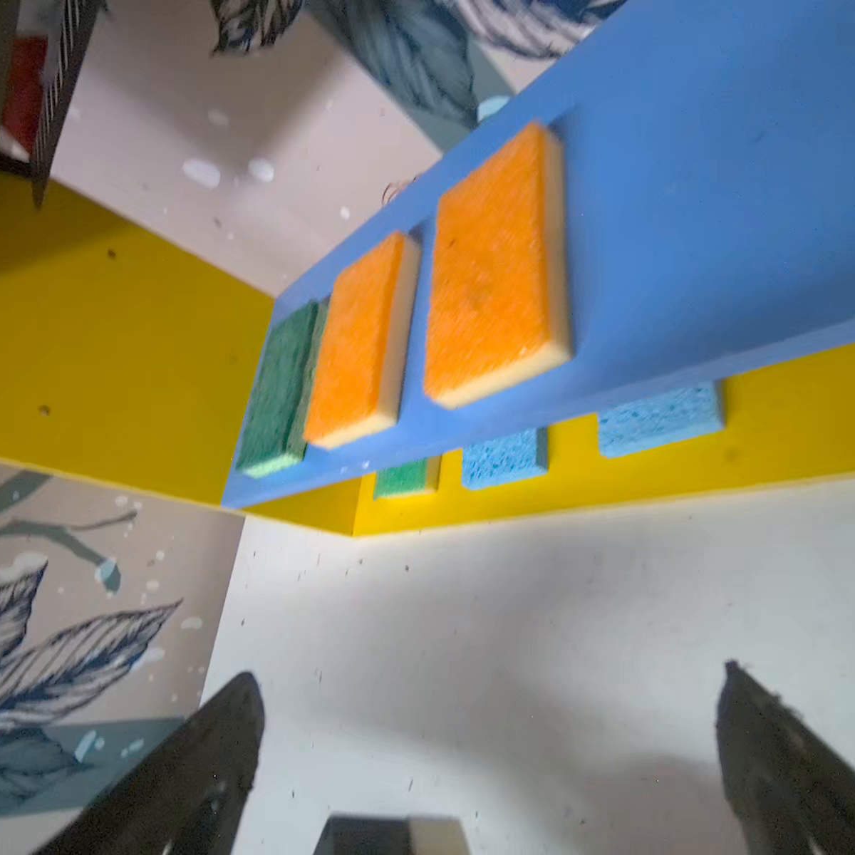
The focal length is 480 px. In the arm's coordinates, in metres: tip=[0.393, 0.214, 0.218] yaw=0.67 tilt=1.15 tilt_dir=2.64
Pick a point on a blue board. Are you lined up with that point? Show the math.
Blue board: pixel (837, 176)
Going straight down, the gripper lands at: (766, 707)
Offset right in the picture ≈ 0.092 m
Offset up in the picture ≈ 0.126 m
Picture right, in the arm's axes = (cos(yaw), sin(yaw)) = (cos(0.67), sin(0.67)) = (0.784, 0.621)
Picture up, in the arm's axes = (-sin(yaw), cos(yaw)) = (-0.621, 0.784)
Move = offset right * picture right + offset up * picture up = 0.092 * (0.784, 0.621) + 0.126 * (-0.621, 0.784) = (-0.006, 0.156) m
Target = tip + move = (0.393, 0.214) + (-0.006, 0.156) = (0.387, 0.370) m
Distance to move = sqrt((-0.006)^2 + 0.156^2) = 0.156 m
Lined up (within 0.02 m)? 0.156 >= 0.02, so no
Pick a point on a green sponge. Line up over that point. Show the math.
Green sponge: pixel (400, 482)
Going straight down, the gripper lands at: (766, 707)
Offset right in the picture ≈ -0.251 m
Offset up in the picture ≈ 0.172 m
Picture right, in the arm's axes = (cos(yaw), sin(yaw)) = (cos(0.67), sin(0.67)) = (0.784, 0.621)
Picture up, in the arm's axes = (-sin(yaw), cos(yaw)) = (-0.621, 0.784)
Move = offset right * picture right + offset up * picture up = -0.251 * (0.784, 0.621) + 0.172 * (-0.621, 0.784) = (-0.304, -0.021) m
Target = tip + move = (0.393, 0.214) + (-0.304, -0.021) = (0.089, 0.193) m
Distance to move = sqrt((-0.304)^2 + (-0.021)^2) = 0.305 m
Lined up before moving (within 0.02 m)? 0.305 >= 0.02, so no
